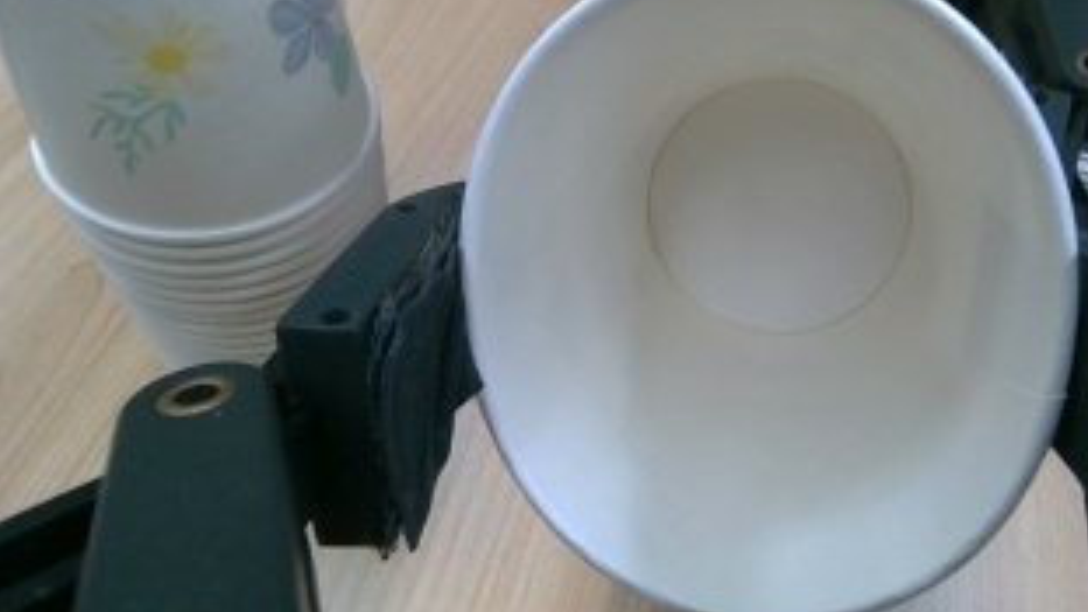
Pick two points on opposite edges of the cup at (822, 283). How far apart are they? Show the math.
Actual size ≈ 6.7 cm
Endpoints: (467, 283), (1072, 283)
Size in pixels = 1072 − 467 = 605 px
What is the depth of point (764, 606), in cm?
8.4
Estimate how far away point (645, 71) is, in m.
0.099
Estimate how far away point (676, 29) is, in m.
0.093
